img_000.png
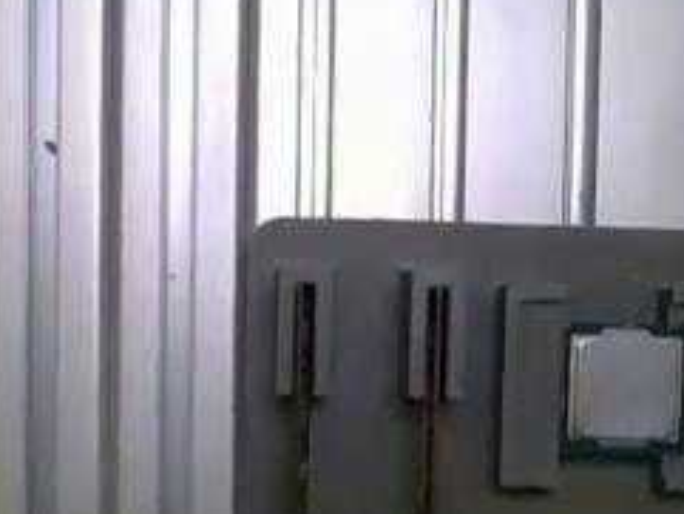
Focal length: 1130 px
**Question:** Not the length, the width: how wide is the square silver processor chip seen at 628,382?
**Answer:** 3.3 centimetres

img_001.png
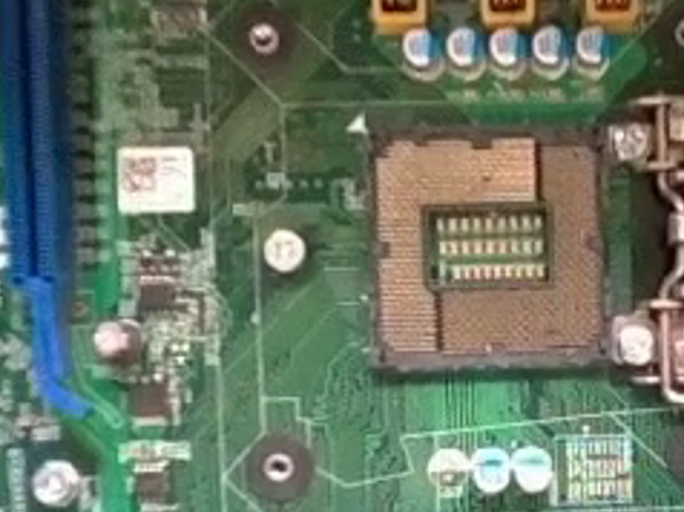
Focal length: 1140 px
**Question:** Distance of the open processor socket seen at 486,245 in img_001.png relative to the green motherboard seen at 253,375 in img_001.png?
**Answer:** 4.7 centimetres

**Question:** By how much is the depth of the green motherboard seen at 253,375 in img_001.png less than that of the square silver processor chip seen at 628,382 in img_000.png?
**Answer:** 11.4 centimetres

